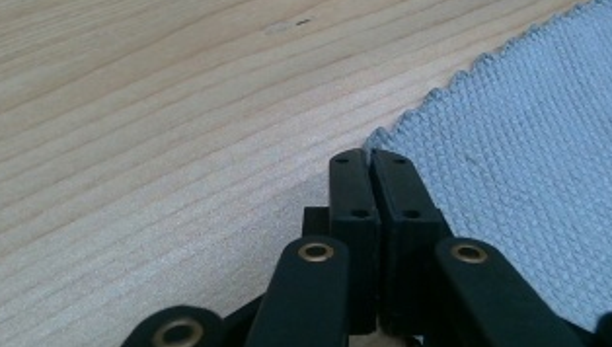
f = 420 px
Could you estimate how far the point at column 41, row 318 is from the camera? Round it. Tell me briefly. It's about 4 inches away.
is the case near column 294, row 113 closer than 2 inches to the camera I can't find the case in this picture.
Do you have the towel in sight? yes
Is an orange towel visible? no
